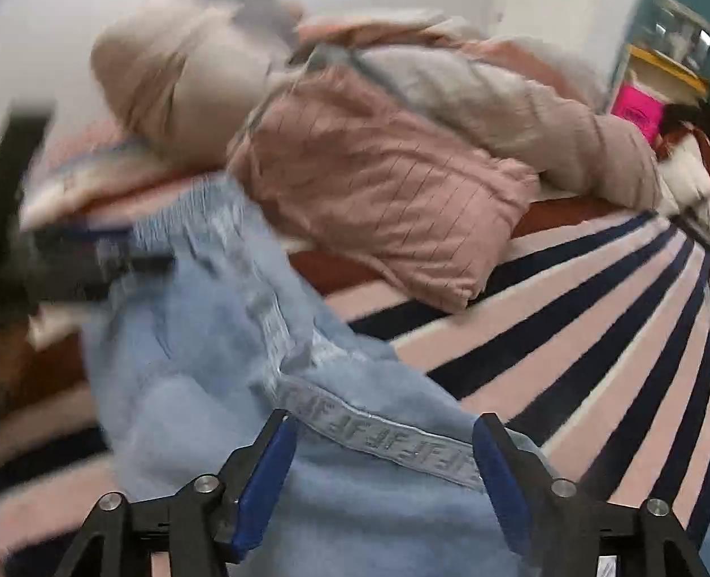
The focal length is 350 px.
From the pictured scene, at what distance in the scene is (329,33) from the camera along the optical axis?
50.3 cm

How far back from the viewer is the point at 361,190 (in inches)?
12.89

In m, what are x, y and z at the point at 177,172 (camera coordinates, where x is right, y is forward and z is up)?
(-0.271, 0.460, 0.182)

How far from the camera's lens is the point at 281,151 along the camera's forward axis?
0.324 meters

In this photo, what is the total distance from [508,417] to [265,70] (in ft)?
1.571

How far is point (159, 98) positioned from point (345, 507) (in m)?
0.560

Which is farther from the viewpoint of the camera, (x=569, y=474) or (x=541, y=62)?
(x=541, y=62)

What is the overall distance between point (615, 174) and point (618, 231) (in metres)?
0.126

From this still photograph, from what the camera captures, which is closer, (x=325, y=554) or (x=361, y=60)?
(x=325, y=554)

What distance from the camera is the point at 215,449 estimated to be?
132 millimetres

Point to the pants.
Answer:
(209, 361)

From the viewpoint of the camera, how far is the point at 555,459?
19.8cm

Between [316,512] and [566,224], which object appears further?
[566,224]

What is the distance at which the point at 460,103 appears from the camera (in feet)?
1.594

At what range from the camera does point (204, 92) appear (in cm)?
39.1

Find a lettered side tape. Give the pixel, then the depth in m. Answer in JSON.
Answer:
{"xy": [378, 442], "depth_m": 0.135}

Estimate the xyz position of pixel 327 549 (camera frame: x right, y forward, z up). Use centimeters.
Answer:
(-1.4, 11.8, -11.0)

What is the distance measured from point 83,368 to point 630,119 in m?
2.806

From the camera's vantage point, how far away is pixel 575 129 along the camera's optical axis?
0.477m
